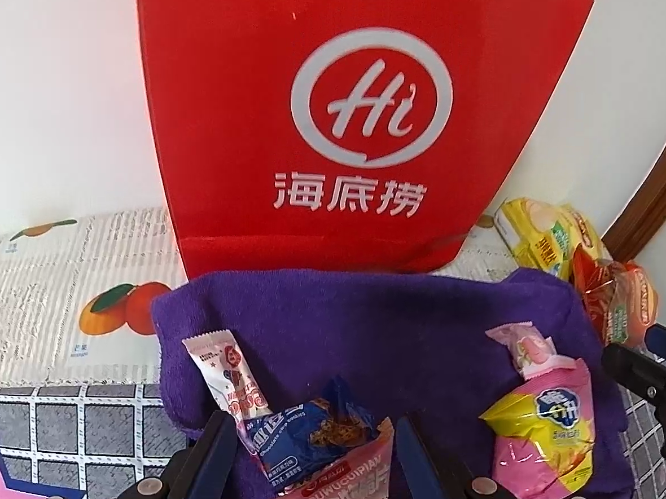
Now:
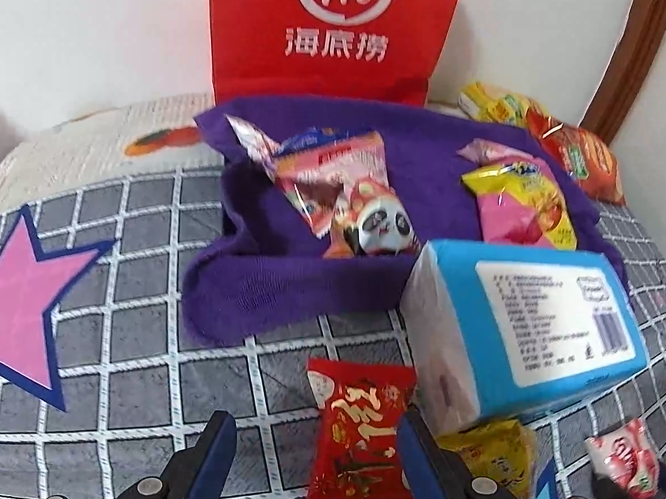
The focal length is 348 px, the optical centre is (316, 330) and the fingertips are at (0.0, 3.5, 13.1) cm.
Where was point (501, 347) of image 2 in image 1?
out of view
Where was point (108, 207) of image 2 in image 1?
[65, 438]
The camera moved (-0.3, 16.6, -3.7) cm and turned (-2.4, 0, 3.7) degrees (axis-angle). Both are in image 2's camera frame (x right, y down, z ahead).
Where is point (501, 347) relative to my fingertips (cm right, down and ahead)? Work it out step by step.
In image 1: out of view, so can't triangulate
Depth by eye ≈ 13.3 cm
Right of the camera ≈ 7.9 cm
Down from the camera ≈ 0.7 cm
Offset = (right, down, depth) - fingertips = (7.9, 0.7, 13.3) - (0.0, 3.5, 13.1) = (7.9, -2.8, 0.2) cm
Between the fingers? no
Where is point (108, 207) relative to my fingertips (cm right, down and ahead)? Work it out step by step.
In image 1: (65, 438)
Lens distortion: too large to triangulate
Depth by eye ≈ 21.6 cm
Right of the camera ≈ -15.7 cm
Down from the camera ≈ -9.3 cm
Offset = (right, down, depth) - fingertips = (-15.7, -9.3, 21.6) - (0.0, 3.5, 13.1) = (-15.7, -12.8, 8.5) cm
Between the fingers? no
